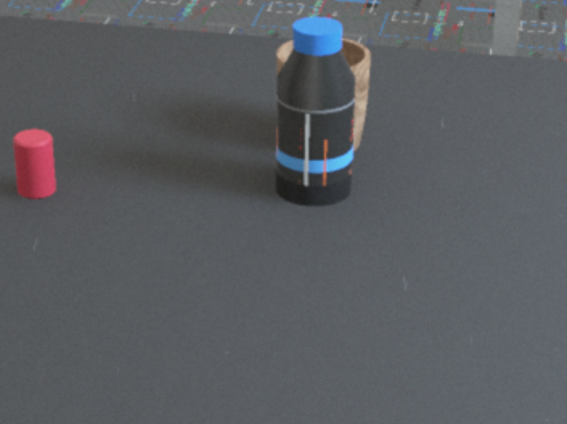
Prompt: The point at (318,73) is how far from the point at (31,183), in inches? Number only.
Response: 8

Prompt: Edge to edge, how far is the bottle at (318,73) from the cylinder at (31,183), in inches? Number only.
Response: 6

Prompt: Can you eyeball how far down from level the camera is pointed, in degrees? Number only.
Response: 28

